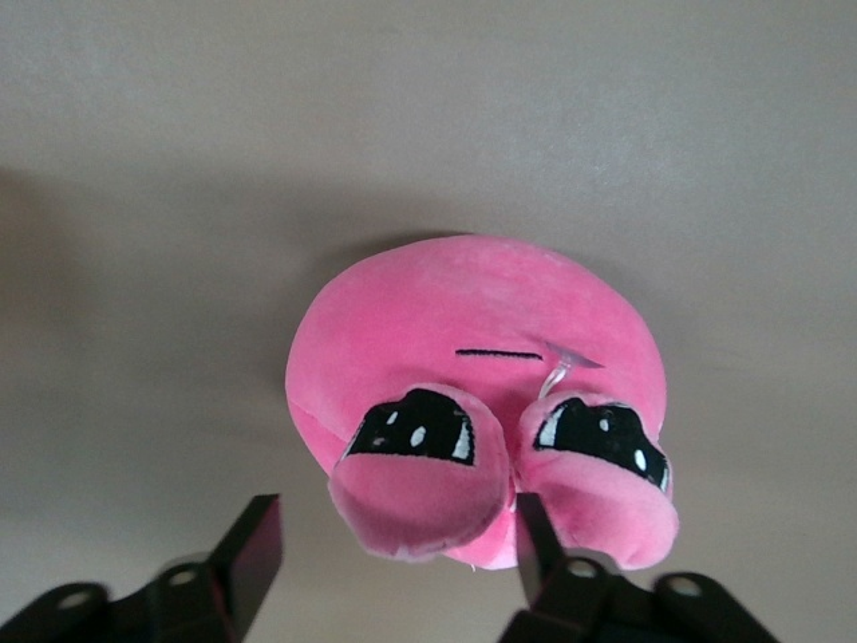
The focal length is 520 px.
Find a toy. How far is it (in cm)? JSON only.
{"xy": [469, 369], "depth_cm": 20.4}
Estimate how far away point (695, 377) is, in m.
0.326
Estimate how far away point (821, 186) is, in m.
0.291
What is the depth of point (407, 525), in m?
0.150
